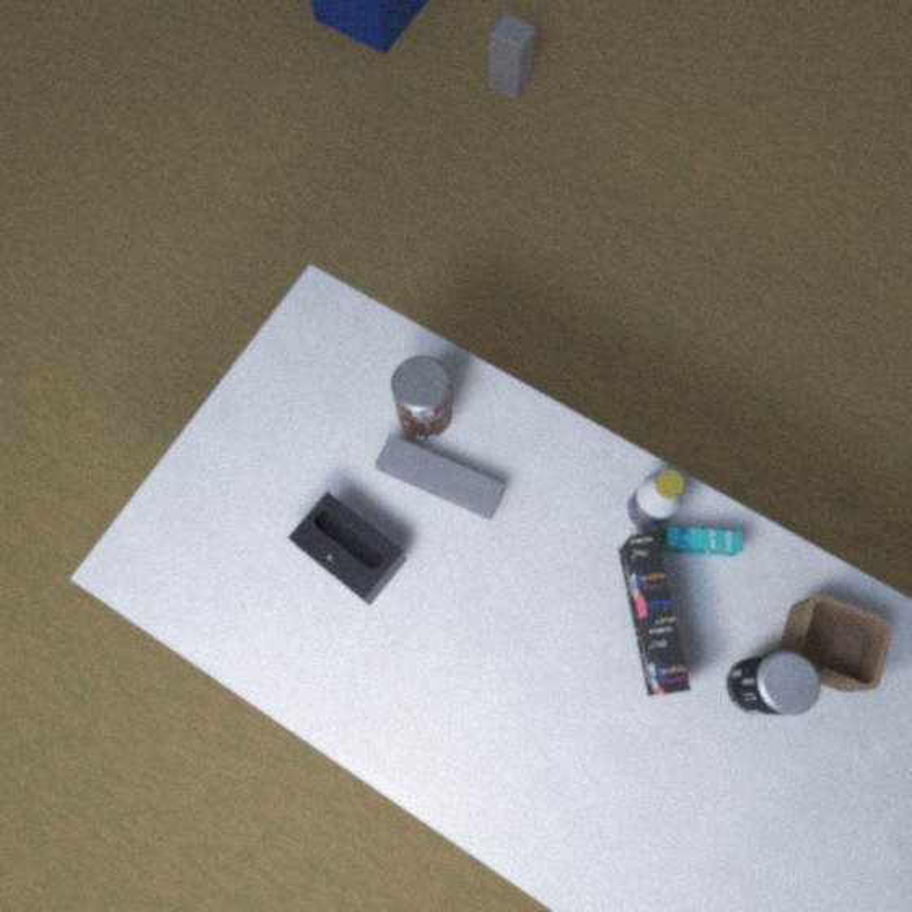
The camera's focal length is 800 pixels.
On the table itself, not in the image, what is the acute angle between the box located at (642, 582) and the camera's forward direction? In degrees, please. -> 4°
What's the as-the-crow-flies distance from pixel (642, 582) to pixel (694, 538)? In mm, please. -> 111mm
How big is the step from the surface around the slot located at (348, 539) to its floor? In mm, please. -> 28mm
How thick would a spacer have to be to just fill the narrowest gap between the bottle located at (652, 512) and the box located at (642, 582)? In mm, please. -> 18mm
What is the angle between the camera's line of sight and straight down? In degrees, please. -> 18°
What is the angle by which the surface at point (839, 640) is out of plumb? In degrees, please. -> 90°
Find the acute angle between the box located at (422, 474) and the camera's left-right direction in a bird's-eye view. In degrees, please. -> 25°
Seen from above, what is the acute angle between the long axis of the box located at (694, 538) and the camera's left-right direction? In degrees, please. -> 5°
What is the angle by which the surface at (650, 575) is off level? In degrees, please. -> 0°
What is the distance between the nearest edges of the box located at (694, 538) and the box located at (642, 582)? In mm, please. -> 22mm
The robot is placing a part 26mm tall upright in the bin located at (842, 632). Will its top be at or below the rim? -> yes
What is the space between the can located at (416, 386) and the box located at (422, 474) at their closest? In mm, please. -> 16mm
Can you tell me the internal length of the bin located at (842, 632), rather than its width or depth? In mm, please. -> 83mm
